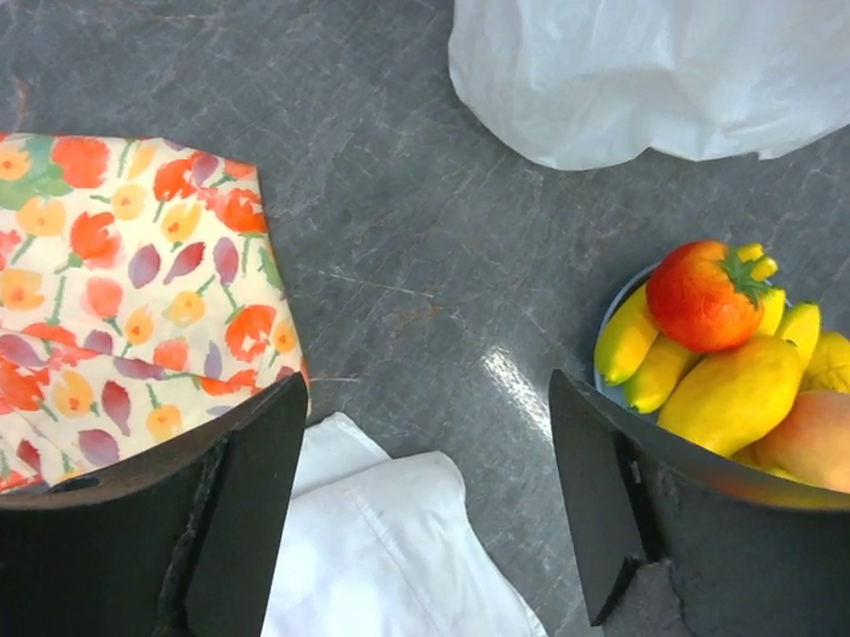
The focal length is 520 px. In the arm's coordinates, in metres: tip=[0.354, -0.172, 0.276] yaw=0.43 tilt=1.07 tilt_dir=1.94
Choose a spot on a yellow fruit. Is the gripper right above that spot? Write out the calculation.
Yellow fruit: at (739, 392)
Going straight down, the gripper lands at: (395, 405)
Offset right in the image ≈ 0.224 m
Offset up in the image ≈ 0.005 m
Image right, in the arm's axes = (cos(yaw), sin(yaw)) = (cos(0.43), sin(0.43)) = (0.909, 0.417)
Image up, in the arm's axes = (-sin(yaw), cos(yaw)) = (-0.417, 0.909)
Move = offset right × image right + offset up × image up = 0.224 × (0.909, 0.417) + 0.005 × (-0.417, 0.909) = (0.202, 0.098) m
New position = tip + move = (0.354, -0.172) + (0.202, 0.098) = (0.556, -0.074) m
Distance to move = √(0.202² + 0.098²) = 0.225 m
Lined up (within 0.02 m)? 0.225 ≥ 0.02, so no
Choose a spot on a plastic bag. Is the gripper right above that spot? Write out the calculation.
Plastic bag: at (582, 85)
Going straight down, the gripper lands at: (395, 405)
Offset right in the image ≈ 0.106 m
Offset up in the image ≈ 0.187 m
Image right, in the arm's axes = (cos(yaw), sin(yaw)) = (cos(0.43), sin(0.43)) = (0.909, 0.417)
Image up, in the arm's axes = (-sin(yaw), cos(yaw)) = (-0.417, 0.909)
Move = offset right × image right + offset up × image up = 0.106 × (0.909, 0.417) + 0.187 × (-0.417, 0.909) = (0.018, 0.214) m
New position = tip + move = (0.354, -0.172) + (0.018, 0.214) = (0.372, 0.042) m
Distance to move = √(0.018² + 0.214²) = 0.215 m
Lined up (within 0.02 m)? 0.215 ≥ 0.02, so no
